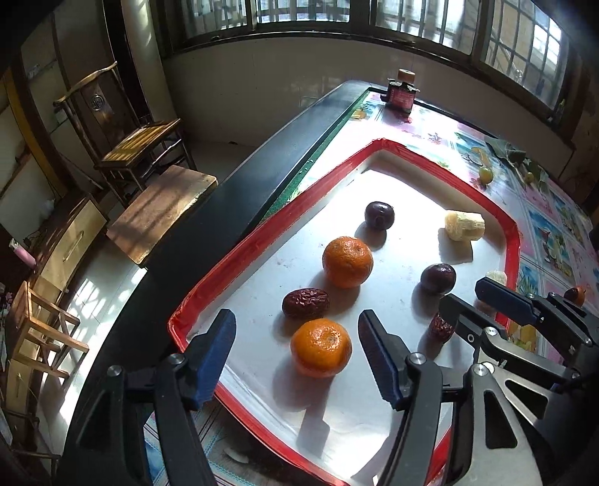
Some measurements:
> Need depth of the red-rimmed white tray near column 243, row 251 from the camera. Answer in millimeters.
160 millimeters
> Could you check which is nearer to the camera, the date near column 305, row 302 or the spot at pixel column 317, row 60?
The date near column 305, row 302
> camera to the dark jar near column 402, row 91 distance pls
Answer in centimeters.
32.1 centimeters
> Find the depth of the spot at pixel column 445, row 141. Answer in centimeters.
30.1 centimeters
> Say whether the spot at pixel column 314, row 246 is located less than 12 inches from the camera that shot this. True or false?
True
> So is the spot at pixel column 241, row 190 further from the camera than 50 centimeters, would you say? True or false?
False
